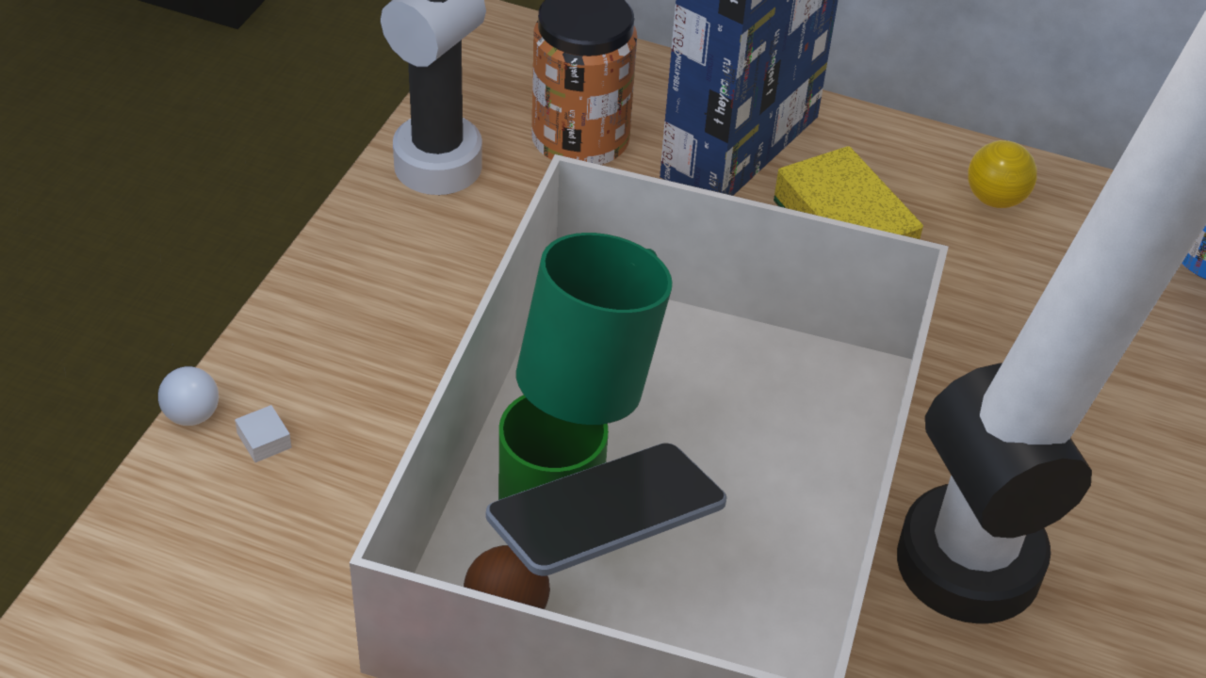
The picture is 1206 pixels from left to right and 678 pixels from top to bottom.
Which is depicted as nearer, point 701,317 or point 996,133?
point 701,317

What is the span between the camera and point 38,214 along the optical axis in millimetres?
2525

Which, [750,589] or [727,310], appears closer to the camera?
[750,589]

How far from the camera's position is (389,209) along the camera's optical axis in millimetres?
1436

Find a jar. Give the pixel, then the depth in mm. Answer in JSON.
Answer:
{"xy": [583, 78], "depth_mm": 1407}

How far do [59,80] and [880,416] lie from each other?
1849 millimetres

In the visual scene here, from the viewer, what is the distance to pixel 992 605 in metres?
1.16

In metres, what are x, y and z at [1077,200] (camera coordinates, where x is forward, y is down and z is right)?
(1.484, -0.119, 0.405)

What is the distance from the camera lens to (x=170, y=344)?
236.0 centimetres

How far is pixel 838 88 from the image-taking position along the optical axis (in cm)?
180.3

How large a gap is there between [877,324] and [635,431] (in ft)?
0.68

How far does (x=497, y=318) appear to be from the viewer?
4.059 ft

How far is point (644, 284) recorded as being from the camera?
3.859 ft

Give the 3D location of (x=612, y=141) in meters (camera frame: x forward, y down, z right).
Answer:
(1.467, -0.167, 0.008)

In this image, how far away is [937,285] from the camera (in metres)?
1.23

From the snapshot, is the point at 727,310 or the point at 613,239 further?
the point at 727,310

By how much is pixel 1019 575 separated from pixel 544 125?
1.829 feet

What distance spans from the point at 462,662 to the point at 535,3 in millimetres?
2008

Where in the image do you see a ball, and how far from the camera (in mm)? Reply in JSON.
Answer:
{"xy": [1002, 174], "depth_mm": 1431}
